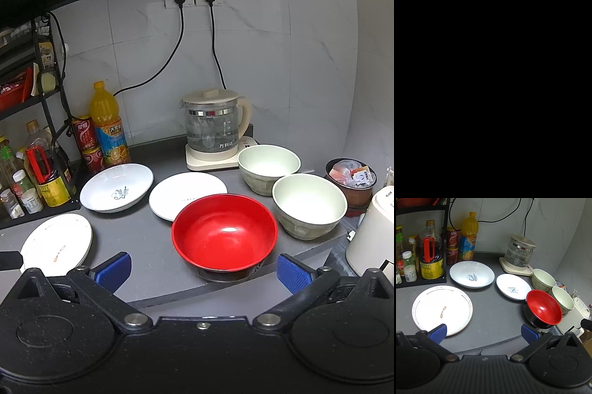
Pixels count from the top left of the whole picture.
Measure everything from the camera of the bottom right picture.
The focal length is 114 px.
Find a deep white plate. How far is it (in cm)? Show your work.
Location: (472, 274)
Opposite edges: (449, 271), (494, 278)
Span in pixels = sqrt((494 - 449)^2 + (278 - 271)^2) = 46 px
Actual span: about 20.4 cm
Distance from the camera = focal length * actual span / span in pixels = 114 * 20.4 / 46 = 50.6 cm
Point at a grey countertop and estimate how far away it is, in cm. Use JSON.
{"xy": [495, 314], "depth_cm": 40.9}
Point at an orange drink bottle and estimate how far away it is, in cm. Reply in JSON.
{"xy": [468, 240], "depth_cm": 48.3}
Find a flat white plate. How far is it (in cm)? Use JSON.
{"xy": [442, 308], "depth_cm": 37.0}
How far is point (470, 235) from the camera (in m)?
0.472
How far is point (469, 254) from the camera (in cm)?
54.5
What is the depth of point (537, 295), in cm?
44.1
